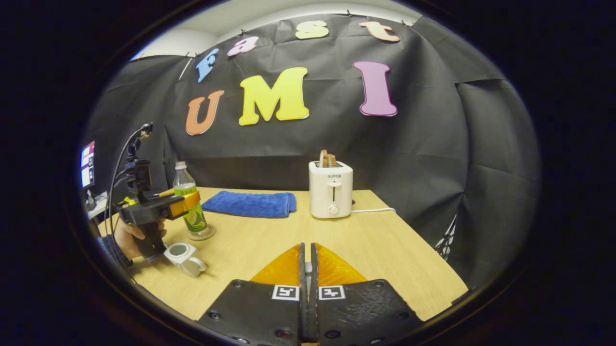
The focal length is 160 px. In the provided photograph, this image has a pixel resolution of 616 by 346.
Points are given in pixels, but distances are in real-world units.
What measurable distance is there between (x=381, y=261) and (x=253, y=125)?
79.4 centimetres

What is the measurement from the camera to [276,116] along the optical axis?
25.87 inches

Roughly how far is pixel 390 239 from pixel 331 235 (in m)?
0.154

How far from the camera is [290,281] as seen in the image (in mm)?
82

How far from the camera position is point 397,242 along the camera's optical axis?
0.315m

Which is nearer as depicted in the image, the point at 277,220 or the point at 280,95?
the point at 277,220

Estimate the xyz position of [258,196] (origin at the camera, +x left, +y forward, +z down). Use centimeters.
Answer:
(20.0, 66.3, 4.6)

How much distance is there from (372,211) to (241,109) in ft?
2.670

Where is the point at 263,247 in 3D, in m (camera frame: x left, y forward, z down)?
(0.101, 0.347, 0.163)

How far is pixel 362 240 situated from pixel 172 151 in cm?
135.6

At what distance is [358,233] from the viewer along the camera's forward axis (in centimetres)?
38.8

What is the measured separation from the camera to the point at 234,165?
79.1 centimetres

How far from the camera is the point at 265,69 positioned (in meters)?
0.594

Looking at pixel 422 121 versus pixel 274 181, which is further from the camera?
pixel 274 181

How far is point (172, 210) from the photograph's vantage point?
0.764 ft

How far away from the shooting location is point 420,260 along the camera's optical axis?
0.231 m

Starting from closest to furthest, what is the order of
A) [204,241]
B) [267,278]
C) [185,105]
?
[267,278] → [204,241] → [185,105]

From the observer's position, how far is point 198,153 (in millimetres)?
818

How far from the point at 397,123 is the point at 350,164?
299mm

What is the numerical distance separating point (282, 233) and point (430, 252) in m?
0.385

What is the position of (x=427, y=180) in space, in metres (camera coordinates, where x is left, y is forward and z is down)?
(-0.552, 0.566, -0.035)

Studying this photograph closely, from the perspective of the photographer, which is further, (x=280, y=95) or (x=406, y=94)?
(x=280, y=95)

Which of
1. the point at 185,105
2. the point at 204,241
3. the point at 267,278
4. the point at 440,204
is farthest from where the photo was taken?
the point at 185,105
